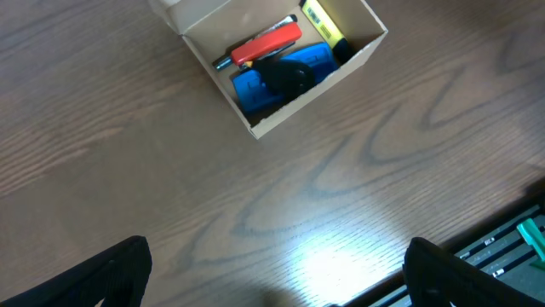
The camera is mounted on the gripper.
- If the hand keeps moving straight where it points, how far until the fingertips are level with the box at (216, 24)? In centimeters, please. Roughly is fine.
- Around 28 cm to go.
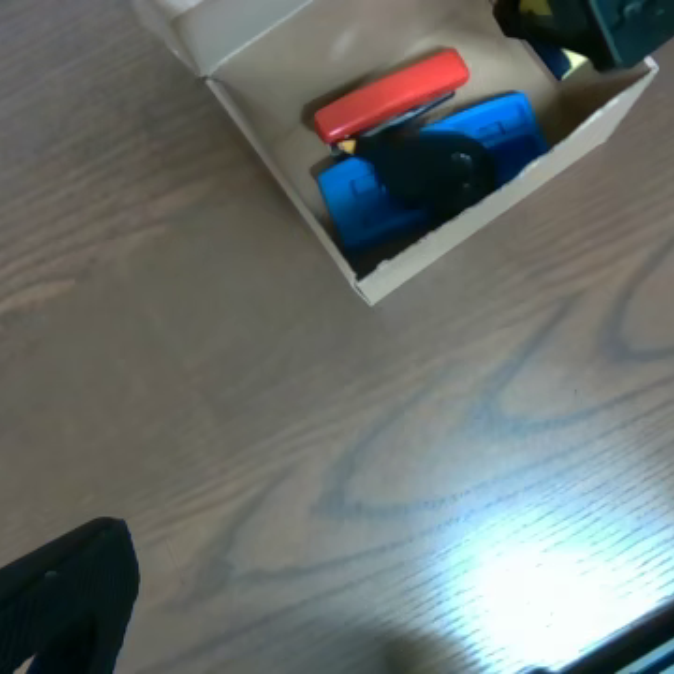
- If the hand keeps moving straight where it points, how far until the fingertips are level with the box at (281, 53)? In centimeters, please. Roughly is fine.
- Around 31 cm to go.
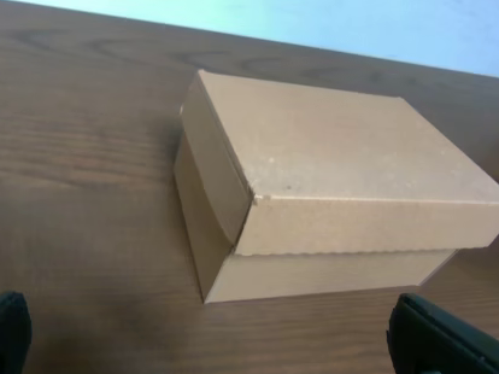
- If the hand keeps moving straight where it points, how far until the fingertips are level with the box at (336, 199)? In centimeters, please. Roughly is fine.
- Around 11 cm to go.
